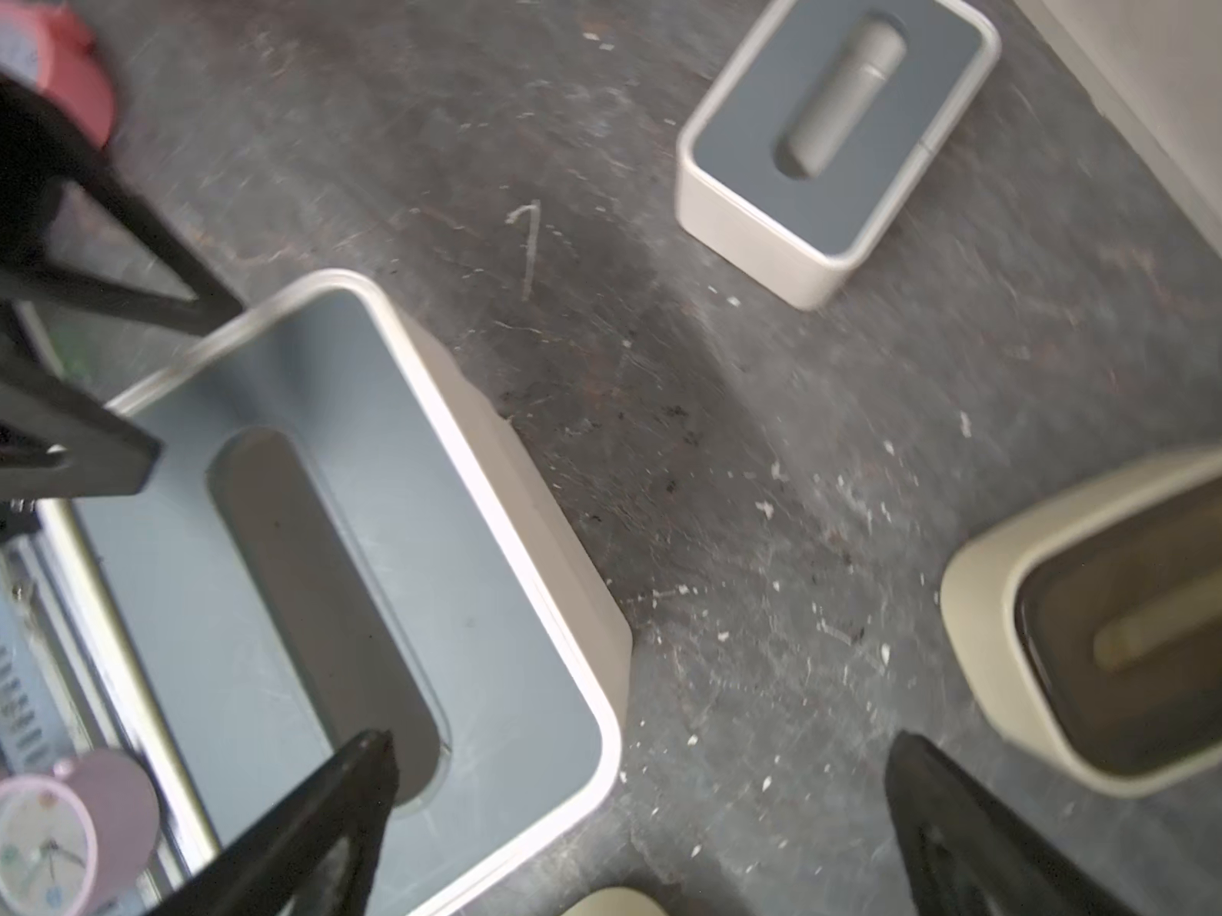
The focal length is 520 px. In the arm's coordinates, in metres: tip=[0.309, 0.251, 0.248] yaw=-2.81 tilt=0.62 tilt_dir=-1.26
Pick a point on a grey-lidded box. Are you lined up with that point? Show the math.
Grey-lidded box: at (817, 129)
Where the gripper would land if it went straight down: (647, 612)
Gap right in the picture: about 0.099 m
Gap up in the picture: about 0.270 m
Picture right, in the arm's axes = (cos(yaw), sin(yaw)) = (cos(-2.81), sin(-2.81)) = (-0.946, -0.326)
Picture up, in the arm's axes = (-sin(yaw), cos(yaw)) = (0.326, -0.946)
Move = gap right * picture right + gap up * picture up = 0.099 * (-0.946, -0.326) + 0.270 * (0.326, -0.946) = (-0.006, -0.288) m
New position = tip + move = (0.309, 0.251) + (-0.006, -0.288) = (0.303, -0.037) m
Distance to move = sqrt((-0.006)^2 + (-0.288)^2) = 0.288 m
Lined up (within 0.02 m)? 0.288 >= 0.02, so no
